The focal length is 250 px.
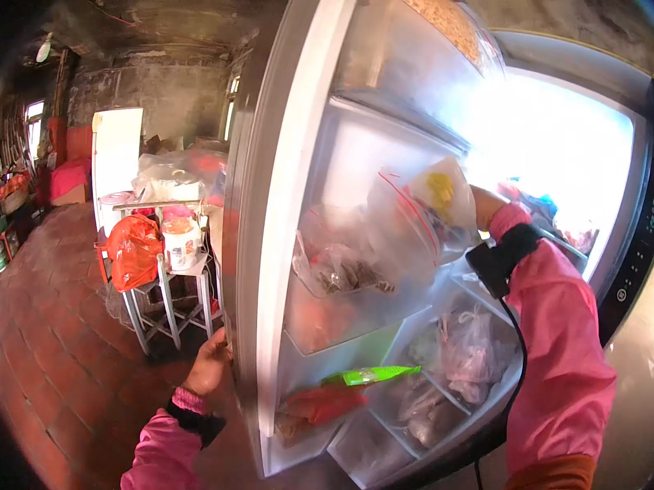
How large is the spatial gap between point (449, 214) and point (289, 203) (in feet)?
0.624

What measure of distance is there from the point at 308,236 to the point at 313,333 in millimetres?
107

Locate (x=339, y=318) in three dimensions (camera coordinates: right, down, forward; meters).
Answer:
(0.013, 0.080, 0.263)

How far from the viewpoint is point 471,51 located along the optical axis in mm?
168

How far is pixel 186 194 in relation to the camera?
5.347 ft

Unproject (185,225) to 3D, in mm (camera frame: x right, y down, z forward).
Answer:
(-828, -112, 1301)

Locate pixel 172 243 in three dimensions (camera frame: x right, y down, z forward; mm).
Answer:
(-912, -12, 1274)

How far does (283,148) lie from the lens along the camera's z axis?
8.23 inches

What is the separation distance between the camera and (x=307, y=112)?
7.17 inches

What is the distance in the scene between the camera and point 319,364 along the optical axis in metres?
0.477

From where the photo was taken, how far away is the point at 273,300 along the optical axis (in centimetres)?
26.1

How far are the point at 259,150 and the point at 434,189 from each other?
0.661ft

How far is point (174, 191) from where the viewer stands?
1637mm

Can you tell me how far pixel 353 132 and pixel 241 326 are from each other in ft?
0.894

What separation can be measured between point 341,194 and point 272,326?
18.6 cm

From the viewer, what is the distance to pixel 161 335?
2200 millimetres

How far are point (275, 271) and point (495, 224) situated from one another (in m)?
0.253

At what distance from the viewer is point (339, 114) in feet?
0.799
